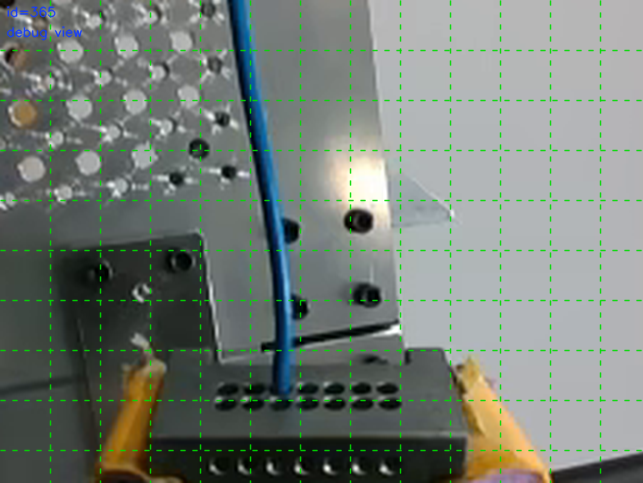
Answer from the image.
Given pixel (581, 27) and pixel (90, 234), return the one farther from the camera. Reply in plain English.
In terms of distance to the camera, between pixel (581, 27) and pixel (90, 234) the larger belongs to pixel (581, 27).

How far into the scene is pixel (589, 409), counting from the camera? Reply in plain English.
The camera sees pixel (589, 409) at a depth of 0.419 meters.

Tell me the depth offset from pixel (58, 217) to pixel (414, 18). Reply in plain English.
Taking pixel (58, 217) as the reference, pixel (414, 18) is farther away by 0.059 meters.

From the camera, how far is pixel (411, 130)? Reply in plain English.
In camera coordinates, pixel (411, 130) has a depth of 0.380 meters.

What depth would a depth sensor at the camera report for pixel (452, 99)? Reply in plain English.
In this image, the depth of pixel (452, 99) is roughly 0.382 meters.

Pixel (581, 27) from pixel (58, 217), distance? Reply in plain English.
The straight-line distance between pixel (581, 27) and pixel (58, 217) is 0.240 meters.

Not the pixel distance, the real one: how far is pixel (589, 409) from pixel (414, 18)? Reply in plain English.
The segment joining pixel (589, 409) and pixel (414, 18) has a length of 0.202 meters.

